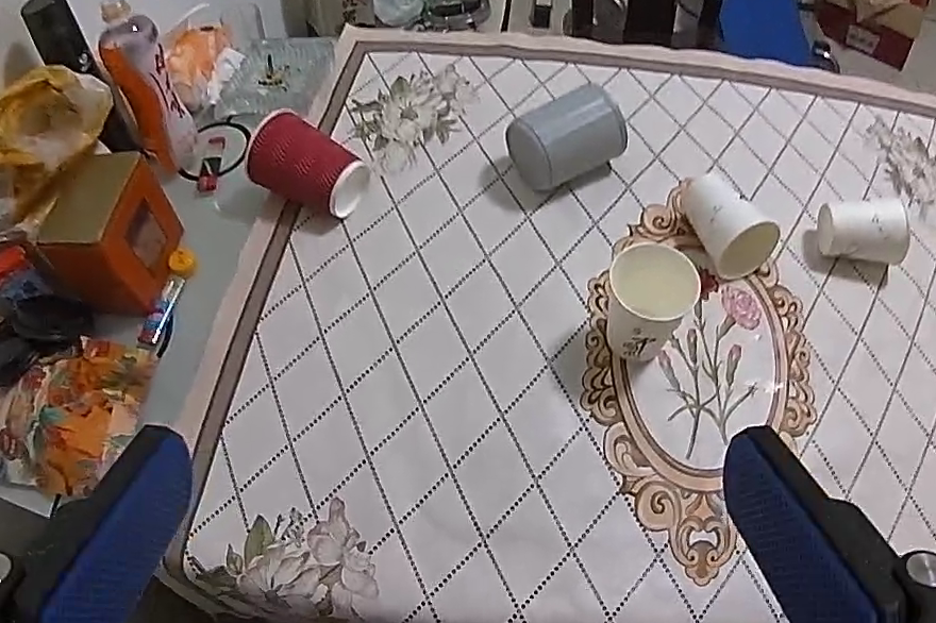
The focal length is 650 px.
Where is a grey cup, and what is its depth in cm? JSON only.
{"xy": [575, 135], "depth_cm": 61.0}
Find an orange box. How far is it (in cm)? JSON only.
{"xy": [109, 235], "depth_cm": 51.2}
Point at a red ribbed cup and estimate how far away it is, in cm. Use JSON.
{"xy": [310, 168], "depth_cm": 60.8}
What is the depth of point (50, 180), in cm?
54.5
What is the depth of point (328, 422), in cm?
51.2
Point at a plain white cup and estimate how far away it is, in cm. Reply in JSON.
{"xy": [871, 231], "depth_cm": 54.0}
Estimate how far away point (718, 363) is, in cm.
52.3
